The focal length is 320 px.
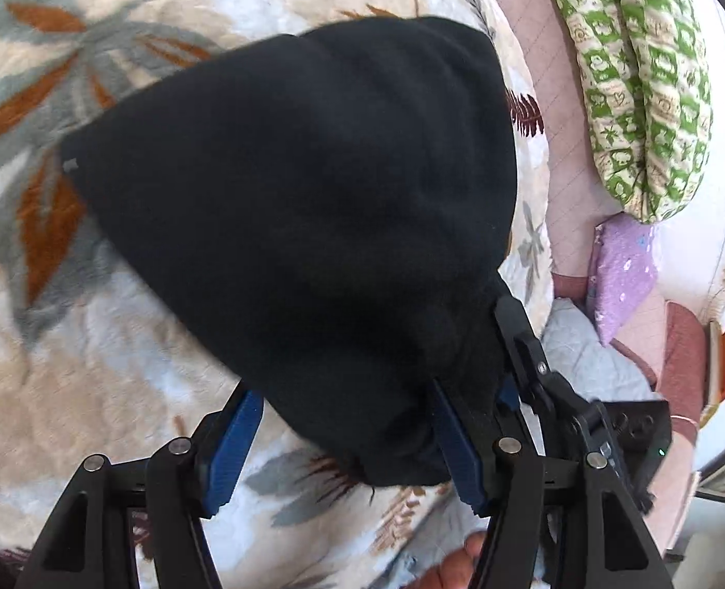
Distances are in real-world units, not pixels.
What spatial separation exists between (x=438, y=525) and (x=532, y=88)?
2.068ft

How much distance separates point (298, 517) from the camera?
17.5 centimetres

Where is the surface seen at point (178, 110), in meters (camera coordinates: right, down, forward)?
(-0.053, -0.055, 0.071)

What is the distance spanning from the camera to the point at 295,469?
0.557ft

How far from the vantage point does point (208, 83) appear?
0.239ft

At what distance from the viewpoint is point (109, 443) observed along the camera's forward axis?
0.09 meters

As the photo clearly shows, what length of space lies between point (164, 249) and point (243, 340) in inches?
1.59

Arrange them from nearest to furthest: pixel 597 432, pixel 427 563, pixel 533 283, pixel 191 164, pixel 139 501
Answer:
1. pixel 139 501
2. pixel 191 164
3. pixel 597 432
4. pixel 427 563
5. pixel 533 283

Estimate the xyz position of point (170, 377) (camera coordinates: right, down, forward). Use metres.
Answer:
(-0.077, 0.034, 0.109)

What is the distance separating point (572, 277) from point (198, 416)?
2.130ft

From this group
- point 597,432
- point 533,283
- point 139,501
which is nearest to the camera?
point 139,501

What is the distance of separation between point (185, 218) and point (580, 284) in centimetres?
66.7

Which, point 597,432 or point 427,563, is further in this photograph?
point 427,563

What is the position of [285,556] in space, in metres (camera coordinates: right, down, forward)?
(-0.054, 0.193, 0.170)

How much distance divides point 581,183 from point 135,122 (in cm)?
55.3

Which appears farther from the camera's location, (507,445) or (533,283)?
(533,283)

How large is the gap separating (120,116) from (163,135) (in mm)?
19

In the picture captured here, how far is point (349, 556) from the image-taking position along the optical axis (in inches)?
9.16

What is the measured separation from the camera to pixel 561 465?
0.07 metres

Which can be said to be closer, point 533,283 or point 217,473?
point 217,473

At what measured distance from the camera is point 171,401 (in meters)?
0.11

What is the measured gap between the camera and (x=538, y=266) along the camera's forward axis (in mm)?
485

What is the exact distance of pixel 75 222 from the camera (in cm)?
7.3
